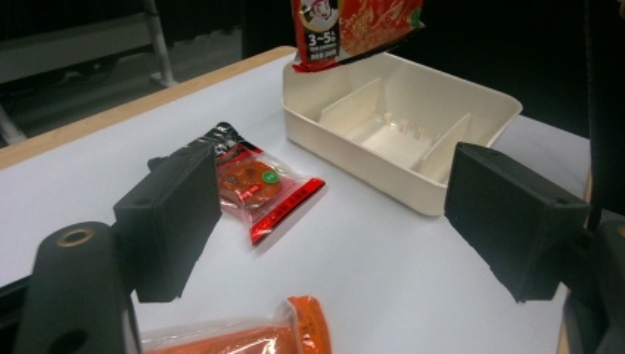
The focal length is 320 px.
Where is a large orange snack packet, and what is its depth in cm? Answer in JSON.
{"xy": [348, 30], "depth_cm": 28.9}
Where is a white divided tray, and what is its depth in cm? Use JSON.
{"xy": [381, 114], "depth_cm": 44.6}
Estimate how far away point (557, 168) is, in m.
0.402
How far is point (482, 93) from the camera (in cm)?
35.3
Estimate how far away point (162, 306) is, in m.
0.239
